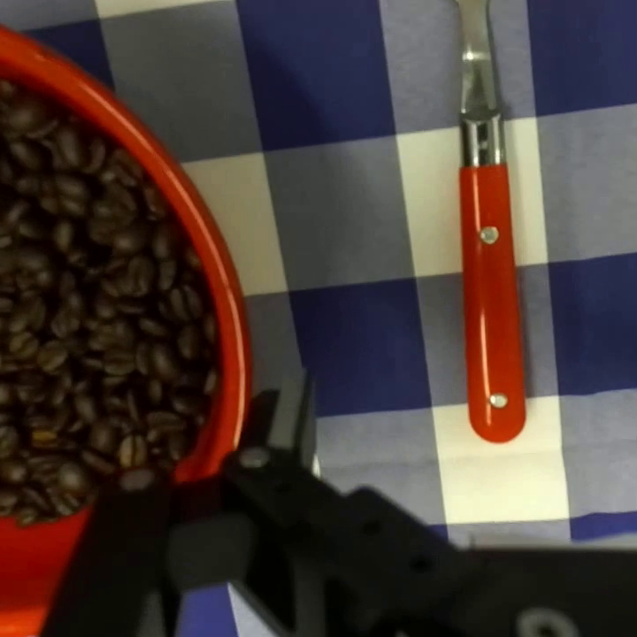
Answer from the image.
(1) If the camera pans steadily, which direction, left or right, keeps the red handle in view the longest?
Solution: right
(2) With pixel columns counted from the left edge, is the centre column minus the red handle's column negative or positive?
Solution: negative
